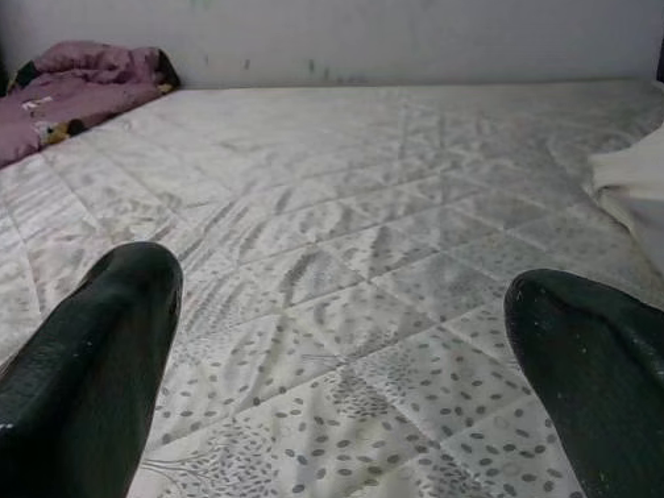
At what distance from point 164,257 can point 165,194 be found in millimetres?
717

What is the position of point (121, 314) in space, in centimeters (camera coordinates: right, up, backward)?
(-2.9, -0.9, -7.3)

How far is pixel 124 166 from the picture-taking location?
0.90 metres

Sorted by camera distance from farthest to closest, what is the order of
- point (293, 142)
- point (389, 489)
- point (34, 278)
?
point (293, 142), point (34, 278), point (389, 489)

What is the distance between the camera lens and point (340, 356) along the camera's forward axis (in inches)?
16.88

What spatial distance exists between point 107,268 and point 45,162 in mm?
1015

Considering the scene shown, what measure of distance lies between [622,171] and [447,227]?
200 mm

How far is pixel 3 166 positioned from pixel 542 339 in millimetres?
1079

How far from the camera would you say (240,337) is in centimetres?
45.5

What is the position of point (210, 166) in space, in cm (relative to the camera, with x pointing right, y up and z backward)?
(-20.3, 13.6, -87.5)

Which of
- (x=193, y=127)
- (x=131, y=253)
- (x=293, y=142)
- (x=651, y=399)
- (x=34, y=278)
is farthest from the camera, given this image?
(x=193, y=127)

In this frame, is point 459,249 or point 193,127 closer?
point 459,249

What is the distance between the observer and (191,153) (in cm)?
95.0

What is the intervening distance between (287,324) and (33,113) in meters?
1.01

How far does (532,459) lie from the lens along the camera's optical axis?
13.17 inches

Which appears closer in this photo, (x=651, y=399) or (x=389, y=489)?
(x=651, y=399)

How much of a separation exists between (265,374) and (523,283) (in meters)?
0.34

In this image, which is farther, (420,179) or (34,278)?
(420,179)

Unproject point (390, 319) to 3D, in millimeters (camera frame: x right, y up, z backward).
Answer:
(51, -62, -471)

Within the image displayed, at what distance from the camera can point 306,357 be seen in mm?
428

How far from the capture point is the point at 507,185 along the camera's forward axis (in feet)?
2.45

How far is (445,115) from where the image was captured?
110.1 cm

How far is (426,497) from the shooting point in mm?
312
